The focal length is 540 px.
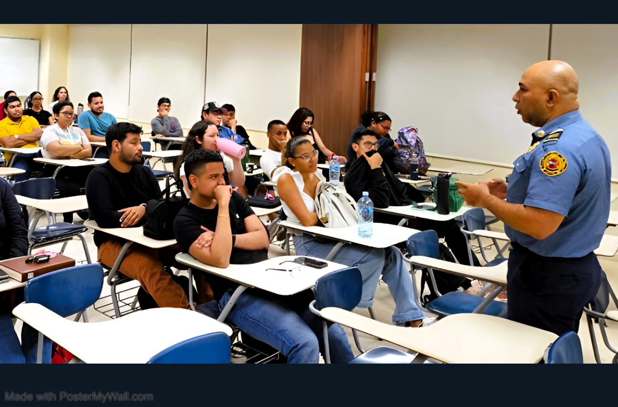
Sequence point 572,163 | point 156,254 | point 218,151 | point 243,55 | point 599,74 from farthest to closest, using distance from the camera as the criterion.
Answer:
1. point 243,55
2. point 599,74
3. point 218,151
4. point 156,254
5. point 572,163

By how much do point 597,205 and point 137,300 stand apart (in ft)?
8.34

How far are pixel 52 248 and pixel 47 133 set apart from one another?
1439mm

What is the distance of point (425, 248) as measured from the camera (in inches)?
120

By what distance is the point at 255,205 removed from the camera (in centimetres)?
458

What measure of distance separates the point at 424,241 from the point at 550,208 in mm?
1184

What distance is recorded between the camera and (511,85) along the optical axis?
22.1 ft

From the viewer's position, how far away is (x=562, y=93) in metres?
2.02

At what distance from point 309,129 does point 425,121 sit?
1.90 meters

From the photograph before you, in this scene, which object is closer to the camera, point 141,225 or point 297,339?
point 297,339

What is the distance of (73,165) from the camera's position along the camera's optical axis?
544 centimetres

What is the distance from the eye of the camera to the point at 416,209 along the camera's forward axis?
4301 millimetres

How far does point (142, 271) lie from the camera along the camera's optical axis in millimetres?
3070

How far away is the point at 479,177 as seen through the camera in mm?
7105

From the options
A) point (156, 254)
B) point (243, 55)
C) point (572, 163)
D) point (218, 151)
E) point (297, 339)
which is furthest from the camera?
point (243, 55)

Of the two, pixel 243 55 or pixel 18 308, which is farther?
pixel 243 55

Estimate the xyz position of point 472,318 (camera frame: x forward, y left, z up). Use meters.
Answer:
(2.10, -0.63, -0.45)

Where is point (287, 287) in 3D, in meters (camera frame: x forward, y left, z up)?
(2.39, 0.10, -0.37)

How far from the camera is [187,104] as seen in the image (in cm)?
1124

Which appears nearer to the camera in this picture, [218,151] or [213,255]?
[213,255]

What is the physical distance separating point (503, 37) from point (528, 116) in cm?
519

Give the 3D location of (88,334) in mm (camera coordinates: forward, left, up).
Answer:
(1900, 773, -461)

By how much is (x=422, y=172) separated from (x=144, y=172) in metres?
3.49
